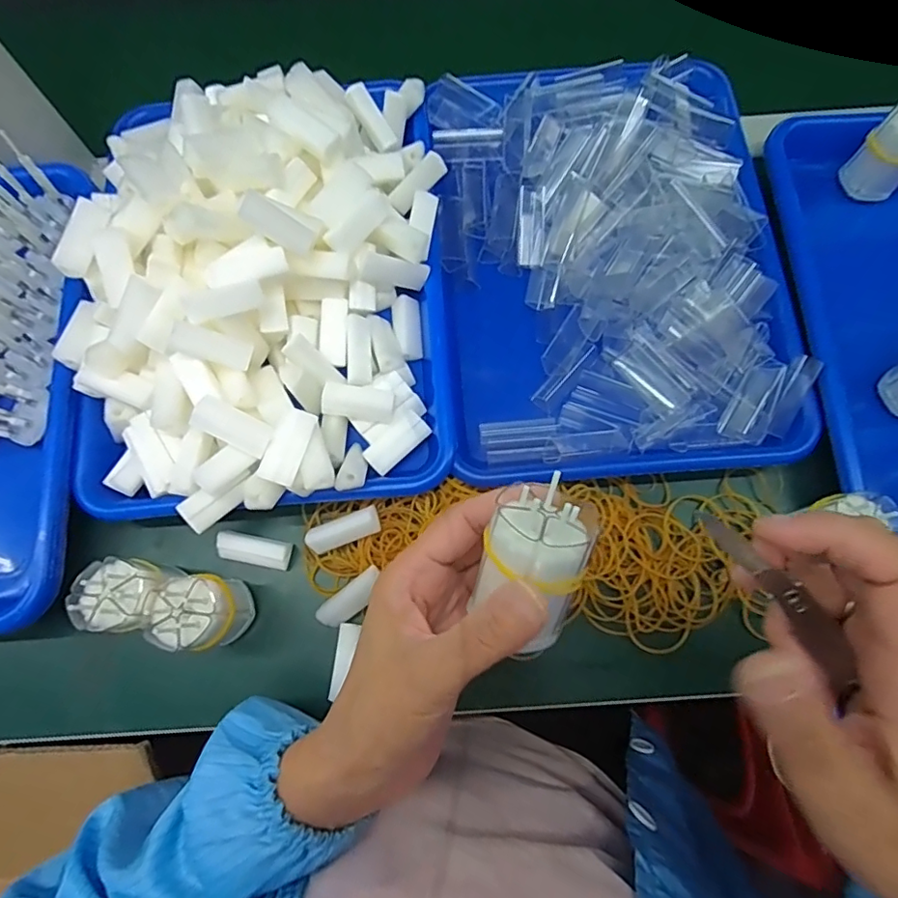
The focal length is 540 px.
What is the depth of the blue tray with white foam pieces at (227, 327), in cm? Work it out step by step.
Endpoints: (268, 68), (265, 510)
Actual size ~ 29.3 cm
Size in pixels = sqrt((268 - 265)**2 + (510 - 68)**2) = 442 px
Distance = focal length * actual size / size in pixels = 540 * 29.3 / 442 = 35.8 cm
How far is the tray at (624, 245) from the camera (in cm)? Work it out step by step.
Endpoints: (608, 65), (640, 475)
Actual size ~ 29.2 cm
Size in pixels = sqrt((640 - 608)**2 + (475 - 65)**2) = 411 px
Distance = focal length * actual size / size in pixels = 540 * 29.2 / 411 = 38.4 cm
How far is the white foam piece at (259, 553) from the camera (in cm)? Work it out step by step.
Endpoints: (215, 542), (291, 558)
Actual size ~ 5.0 cm
Size in pixels = sqrt((291 - 215)**2 + (558 - 542)**2) = 78 px
Distance = focal length * actual size / size in pixels = 540 * 5.0 / 78 = 34.6 cm
